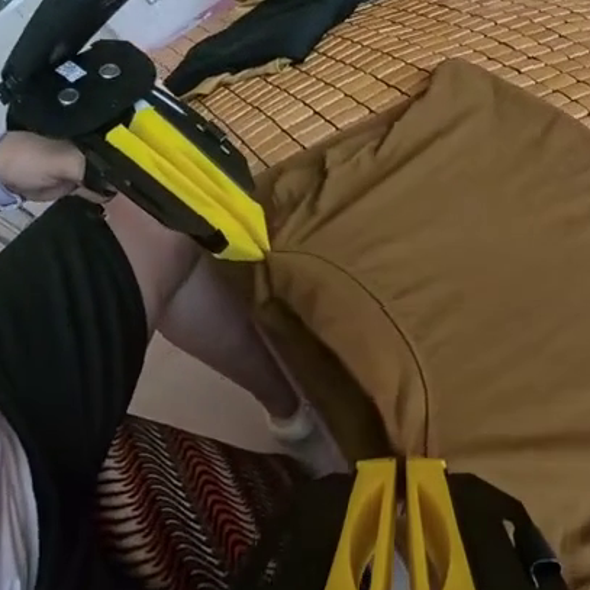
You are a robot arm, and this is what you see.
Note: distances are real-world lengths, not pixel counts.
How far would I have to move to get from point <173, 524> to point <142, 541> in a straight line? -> 0.048m
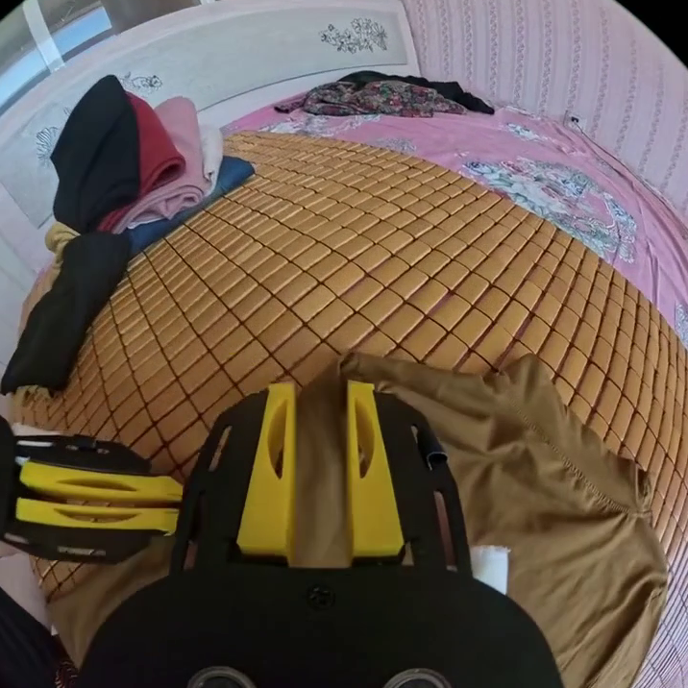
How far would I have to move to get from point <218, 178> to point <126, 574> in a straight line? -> 0.544m
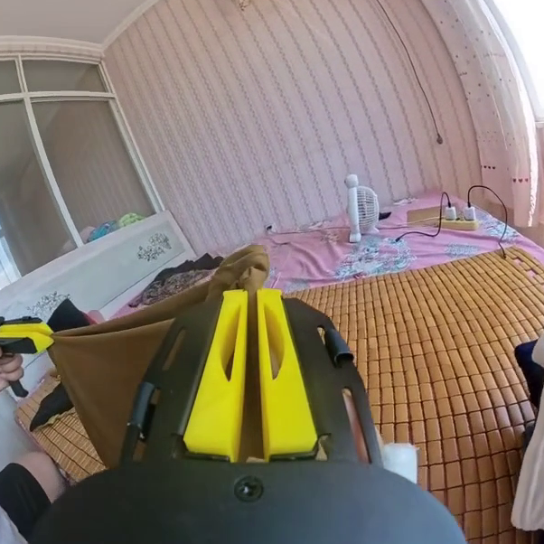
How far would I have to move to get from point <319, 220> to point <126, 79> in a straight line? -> 2.326m
